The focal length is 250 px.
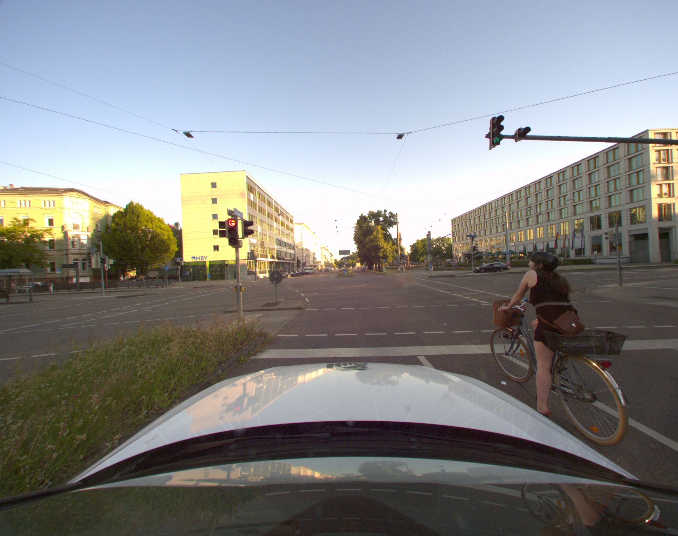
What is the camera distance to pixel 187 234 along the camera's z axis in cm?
5369

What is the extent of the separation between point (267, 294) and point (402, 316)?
11043 mm

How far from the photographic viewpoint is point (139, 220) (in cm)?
4651

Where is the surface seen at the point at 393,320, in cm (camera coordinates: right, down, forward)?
(146, 157, 748)

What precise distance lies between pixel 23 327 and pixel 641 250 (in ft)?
248

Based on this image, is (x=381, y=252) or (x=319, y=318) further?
(x=381, y=252)

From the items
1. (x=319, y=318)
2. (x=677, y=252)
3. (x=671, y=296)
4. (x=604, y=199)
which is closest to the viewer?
(x=319, y=318)

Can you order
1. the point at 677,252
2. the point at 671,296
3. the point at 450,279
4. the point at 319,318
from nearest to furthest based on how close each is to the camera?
the point at 319,318 < the point at 671,296 < the point at 450,279 < the point at 677,252

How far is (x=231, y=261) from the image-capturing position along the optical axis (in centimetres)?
5175

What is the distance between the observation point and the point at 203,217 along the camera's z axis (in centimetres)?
5360

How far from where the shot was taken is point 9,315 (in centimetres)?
1350

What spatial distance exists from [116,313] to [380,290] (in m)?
13.9

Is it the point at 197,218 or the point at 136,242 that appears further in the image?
the point at 197,218

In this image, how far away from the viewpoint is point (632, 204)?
46.8m

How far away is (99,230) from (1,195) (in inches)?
497

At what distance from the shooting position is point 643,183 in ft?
147

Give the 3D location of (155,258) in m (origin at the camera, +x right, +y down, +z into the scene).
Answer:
(-36.94, -1.62, 49.68)

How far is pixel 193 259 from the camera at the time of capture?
53.6 meters

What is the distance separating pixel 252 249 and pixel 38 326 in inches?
1888

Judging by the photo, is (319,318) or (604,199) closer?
(319,318)

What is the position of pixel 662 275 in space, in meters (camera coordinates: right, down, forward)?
(22.95, 0.62, 18.29)

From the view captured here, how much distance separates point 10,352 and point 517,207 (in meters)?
96.8

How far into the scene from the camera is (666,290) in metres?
11.6
